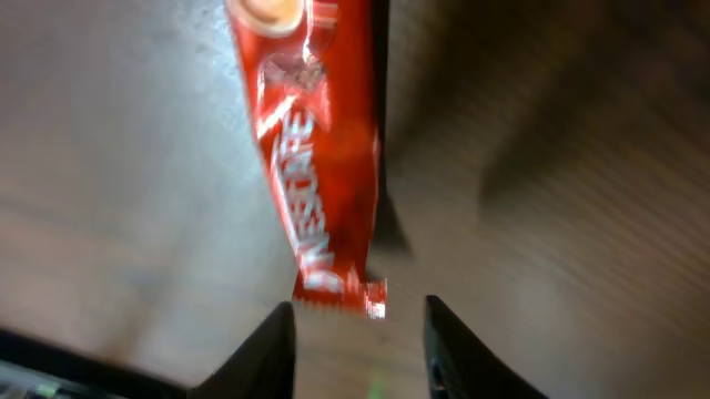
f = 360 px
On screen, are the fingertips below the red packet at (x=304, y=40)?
yes

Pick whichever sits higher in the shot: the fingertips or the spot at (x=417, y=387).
the fingertips

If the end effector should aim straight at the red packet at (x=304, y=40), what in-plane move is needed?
left 0.9 cm and up 7.0 cm

